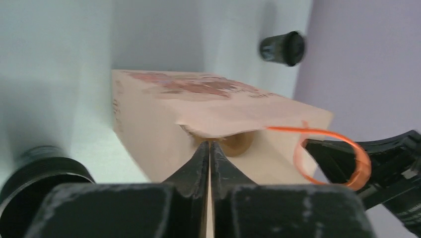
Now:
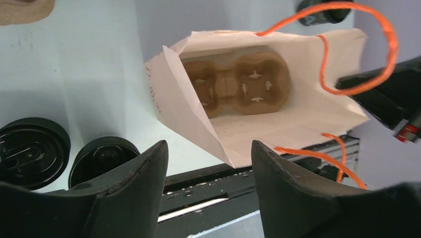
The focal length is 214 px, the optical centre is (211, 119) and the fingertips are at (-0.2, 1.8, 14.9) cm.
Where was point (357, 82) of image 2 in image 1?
[319, 148]
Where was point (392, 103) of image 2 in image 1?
[340, 168]
